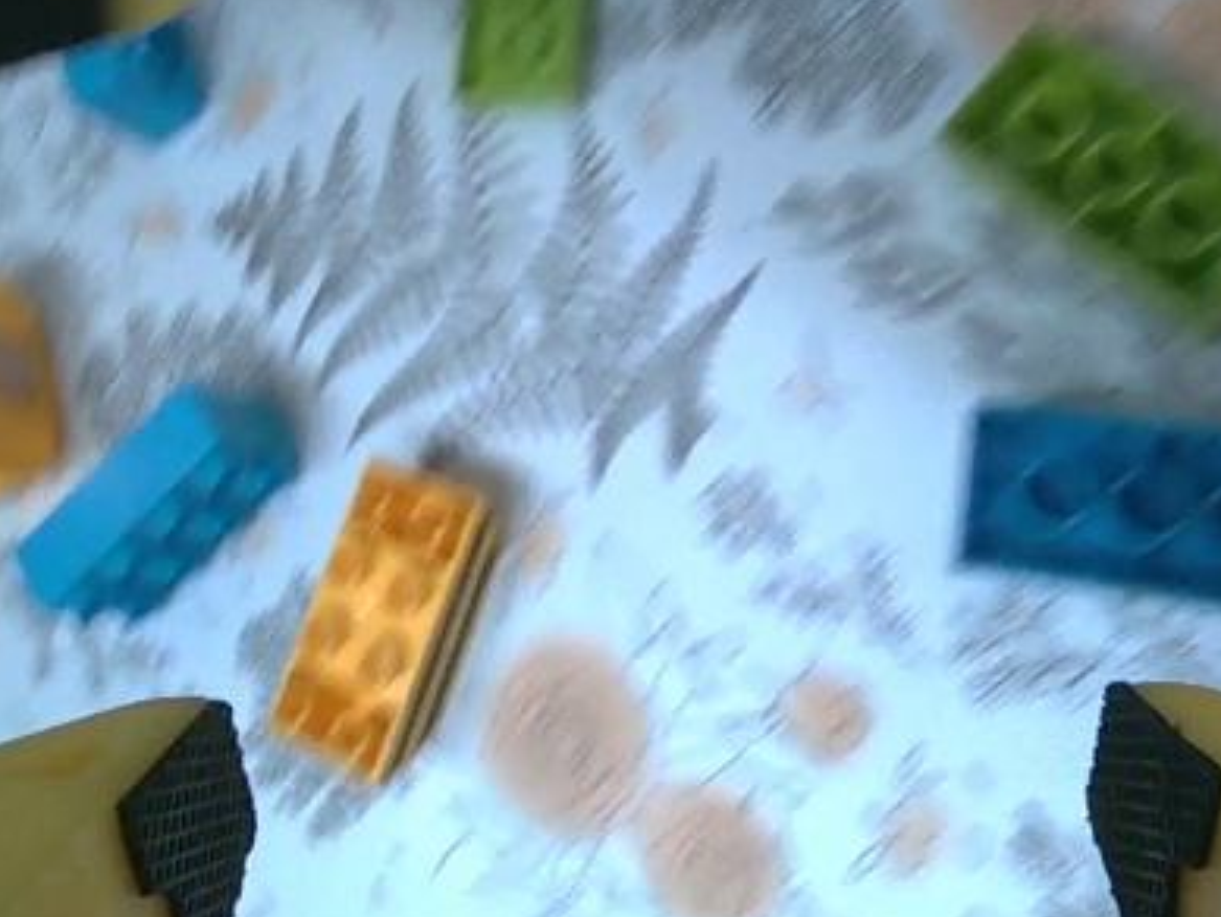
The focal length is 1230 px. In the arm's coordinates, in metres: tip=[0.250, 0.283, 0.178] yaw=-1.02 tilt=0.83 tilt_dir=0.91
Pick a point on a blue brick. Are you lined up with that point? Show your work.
Blue brick: at (139, 80)
Spot straight below the gripper: (965, 710)
Offset right in the image ≈ -0.197 m
Offset up in the image ≈ 0.162 m
Image right, in the arm's axes = (cos(yaw), sin(yaw)) = (cos(-1.02), sin(-1.02)) = (0.523, -0.852)
Image up, in the arm's axes = (-sin(yaw), cos(yaw)) = (0.852, 0.523)
Move = offset right * image right + offset up * image up = -0.197 * (0.523, -0.852) + 0.162 * (0.852, 0.523) = (0.035, 0.253) m
Goal = tip + move = (0.250, 0.283) + (0.035, 0.253) = (0.285, 0.536) m
Distance to move = sqrt(0.035^2 + 0.253^2) = 0.255 m
Lined up (within 0.02 m)? 0.255 >= 0.02, so no
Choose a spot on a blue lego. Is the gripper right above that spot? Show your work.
Blue lego: at (196, 469)
Spot straight below the gripper: (965, 710)
Offset right in the image ≈ -0.164 m
Offset up in the image ≈ 0.055 m
Image right, in the arm's axes = (cos(yaw), sin(yaw)) = (cos(-1.02), sin(-1.02)) = (0.523, -0.852)
Image up, in the arm's axes = (-sin(yaw), cos(yaw)) = (0.852, 0.523)
Move = offset right * image right + offset up * image up = -0.164 * (0.523, -0.852) + 0.055 * (0.852, 0.523) = (-0.039, 0.168) m
Goal = tip + move = (0.250, 0.283) + (-0.039, 0.168) = (0.211, 0.451) m
Distance to move = sqrt((-0.039)^2 + 0.168^2) = 0.172 m
Lined up (within 0.02 m)? 0.172 >= 0.02, so no
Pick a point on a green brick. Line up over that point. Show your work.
Green brick: at (1159, 196)
Spot straight below the gripper: (965, 710)
Offset right in the image ≈ 0.047 m
Offset up in the image ≈ 0.091 m
Image right, in the arm's axes = (cos(yaw), sin(yaw)) = (cos(-1.02), sin(-1.02)) = (0.523, -0.852)
Image up, in the arm's axes = (-sin(yaw), cos(yaw)) = (0.852, 0.523)
Move = offset right * image right + offset up * image up = 0.047 * (0.523, -0.852) + 0.091 * (0.852, 0.523) = (0.102, 0.008) m
Goal = tip + move = (0.250, 0.283) + (0.102, 0.008) = (0.352, 0.291) m
Distance to move = sqrt(0.102^2 + 0.008^2) = 0.102 m
Lined up before the move (within 0.02 m)? 0.102 >= 0.02, so no
